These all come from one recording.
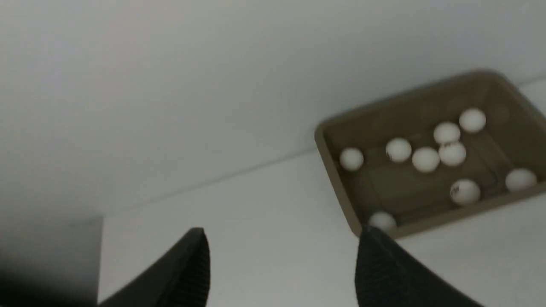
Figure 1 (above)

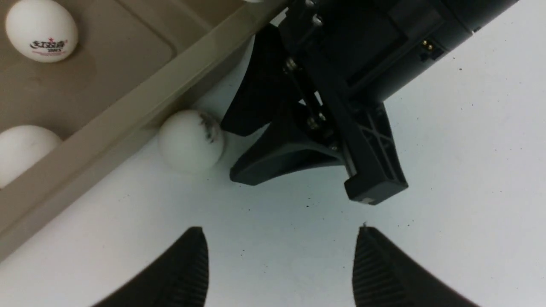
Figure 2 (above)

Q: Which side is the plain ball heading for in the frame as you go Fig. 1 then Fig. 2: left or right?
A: left
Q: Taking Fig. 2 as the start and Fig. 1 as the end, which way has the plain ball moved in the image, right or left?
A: right
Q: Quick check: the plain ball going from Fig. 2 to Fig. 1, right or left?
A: right
